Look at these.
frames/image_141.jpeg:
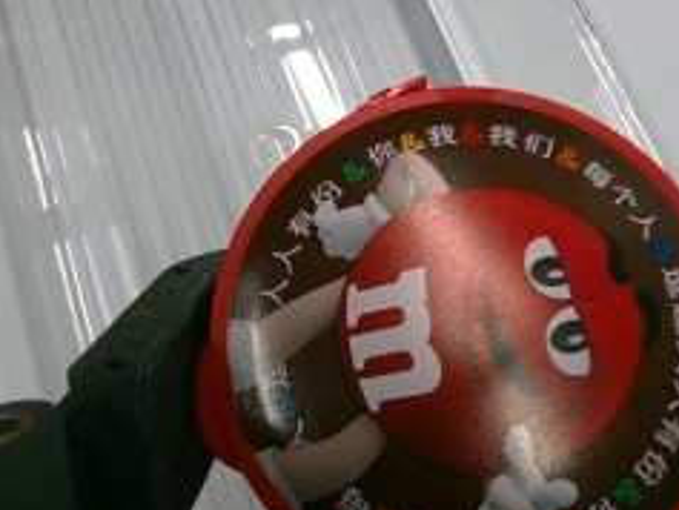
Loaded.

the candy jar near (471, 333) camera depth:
76 mm.
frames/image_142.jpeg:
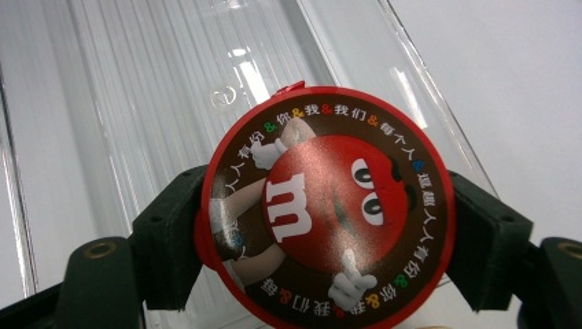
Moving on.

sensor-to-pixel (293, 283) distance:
70 mm.
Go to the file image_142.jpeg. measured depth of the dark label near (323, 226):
73 mm.
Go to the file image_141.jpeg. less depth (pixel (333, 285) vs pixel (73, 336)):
Pixel (333, 285).
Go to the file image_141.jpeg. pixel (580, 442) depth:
72 mm.
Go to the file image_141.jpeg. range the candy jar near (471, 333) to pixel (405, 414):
13 mm.
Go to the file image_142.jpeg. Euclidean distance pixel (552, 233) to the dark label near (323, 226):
191 mm.
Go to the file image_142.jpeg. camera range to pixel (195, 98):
192 mm.
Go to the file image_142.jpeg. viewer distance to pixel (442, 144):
195 mm.
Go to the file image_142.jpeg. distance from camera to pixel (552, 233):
183 mm.
